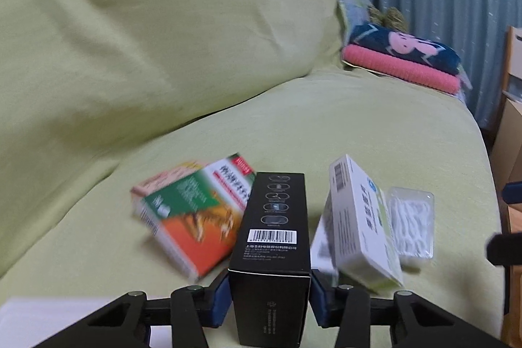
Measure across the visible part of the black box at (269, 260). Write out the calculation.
Real span: about 3.9 cm
Opposite edges: (230, 260), (310, 260)
Span in the image = 310 - 230 = 80 px
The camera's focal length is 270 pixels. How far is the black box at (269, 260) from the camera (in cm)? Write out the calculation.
Distance = focal length * real span / span in the image = 270 * 3.9 / 80 = 13.2 cm
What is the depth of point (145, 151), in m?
0.470
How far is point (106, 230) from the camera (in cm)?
29.2
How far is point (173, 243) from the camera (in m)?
0.216
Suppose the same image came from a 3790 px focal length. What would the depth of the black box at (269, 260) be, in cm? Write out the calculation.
Distance = focal length * real span / span in the image = 3790 * 3.9 / 80 = 184.8 cm
